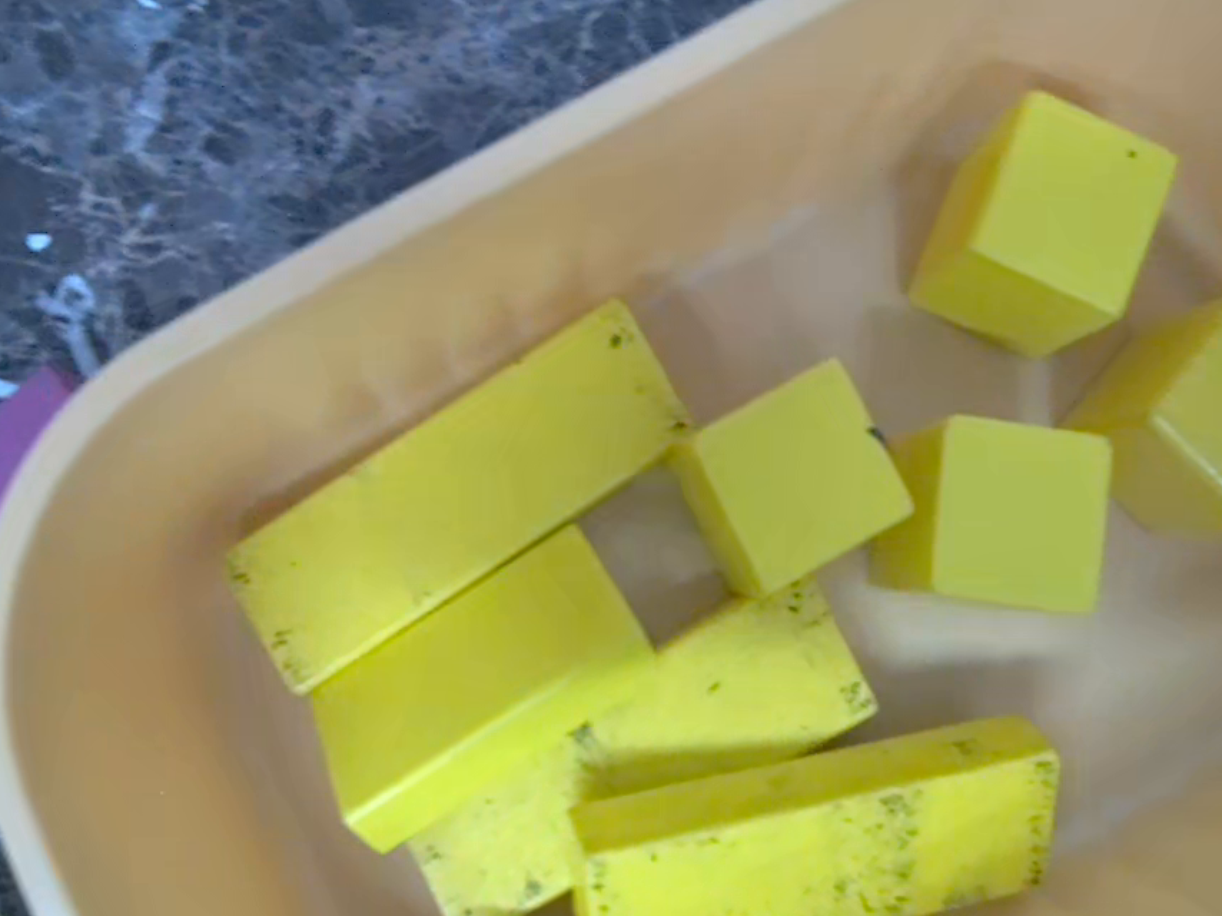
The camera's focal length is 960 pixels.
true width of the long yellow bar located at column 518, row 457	29 mm.
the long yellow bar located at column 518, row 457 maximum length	90 mm.
